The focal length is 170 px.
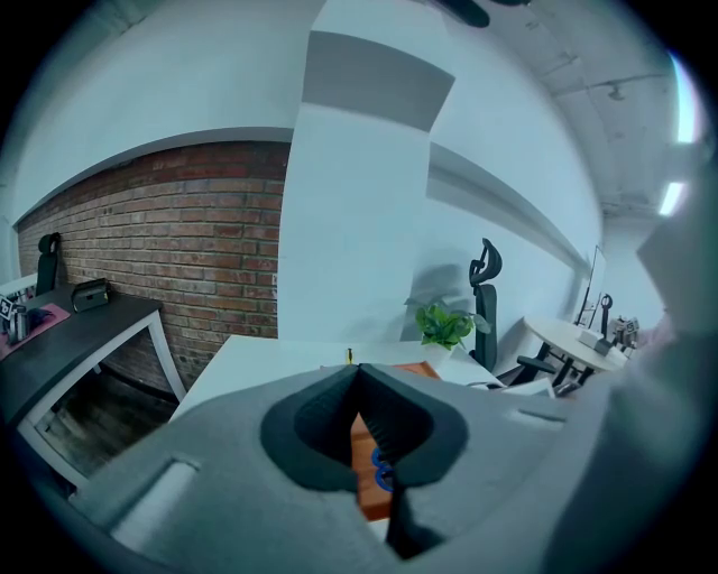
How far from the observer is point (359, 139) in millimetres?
397

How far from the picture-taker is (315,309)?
1.646ft

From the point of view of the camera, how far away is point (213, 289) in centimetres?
59.6

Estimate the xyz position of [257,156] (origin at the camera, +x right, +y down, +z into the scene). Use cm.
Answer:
(-38.6, -48.9, 49.5)

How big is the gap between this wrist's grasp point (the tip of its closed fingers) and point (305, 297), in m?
0.412

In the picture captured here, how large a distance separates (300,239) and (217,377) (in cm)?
40.8

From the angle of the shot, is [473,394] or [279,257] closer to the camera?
[473,394]

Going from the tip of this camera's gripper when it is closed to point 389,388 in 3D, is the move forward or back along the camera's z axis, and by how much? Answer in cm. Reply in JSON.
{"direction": "back", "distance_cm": 3.3}

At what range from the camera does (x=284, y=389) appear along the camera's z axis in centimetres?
7.0

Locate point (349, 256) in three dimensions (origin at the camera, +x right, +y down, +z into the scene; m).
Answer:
(-0.028, -0.081, 0.481)

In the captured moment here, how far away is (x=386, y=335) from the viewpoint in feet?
1.889

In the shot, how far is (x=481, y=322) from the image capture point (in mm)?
410

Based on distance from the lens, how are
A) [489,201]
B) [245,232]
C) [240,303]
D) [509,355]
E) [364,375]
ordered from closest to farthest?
[364,375] → [245,232] → [240,303] → [489,201] → [509,355]

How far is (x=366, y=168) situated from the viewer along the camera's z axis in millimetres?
425

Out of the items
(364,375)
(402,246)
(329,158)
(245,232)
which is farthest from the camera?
(245,232)

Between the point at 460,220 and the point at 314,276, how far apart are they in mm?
743

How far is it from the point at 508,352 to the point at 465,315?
1.408 m

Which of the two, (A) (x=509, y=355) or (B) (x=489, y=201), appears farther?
(A) (x=509, y=355)

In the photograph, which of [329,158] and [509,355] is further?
[509,355]

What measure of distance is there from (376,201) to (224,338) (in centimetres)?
86.7

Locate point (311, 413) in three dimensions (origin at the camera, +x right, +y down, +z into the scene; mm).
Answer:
(-21, 57, 63)

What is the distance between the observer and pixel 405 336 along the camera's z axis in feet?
2.595

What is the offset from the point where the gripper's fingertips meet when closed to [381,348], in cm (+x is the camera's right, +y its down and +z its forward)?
(7.0, 16.4, 44.0)

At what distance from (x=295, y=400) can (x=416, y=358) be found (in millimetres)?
537

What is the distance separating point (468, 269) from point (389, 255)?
0.591 m

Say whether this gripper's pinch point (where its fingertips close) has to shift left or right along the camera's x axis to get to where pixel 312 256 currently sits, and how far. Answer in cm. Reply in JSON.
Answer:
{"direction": "left", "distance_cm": 13.9}

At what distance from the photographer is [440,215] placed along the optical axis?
0.708 metres
